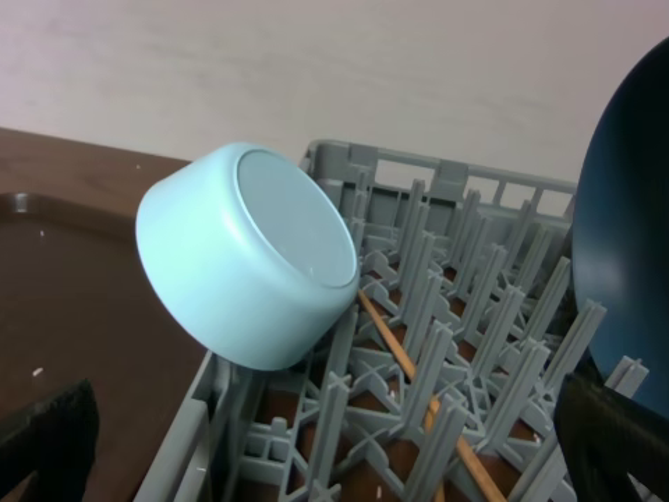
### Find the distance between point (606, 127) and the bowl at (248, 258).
about 25.5cm

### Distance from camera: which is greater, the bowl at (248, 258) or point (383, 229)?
point (383, 229)

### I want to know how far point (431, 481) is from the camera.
about 22.5cm

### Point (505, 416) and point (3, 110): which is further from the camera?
point (3, 110)

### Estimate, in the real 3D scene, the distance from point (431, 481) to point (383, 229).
about 30.1cm

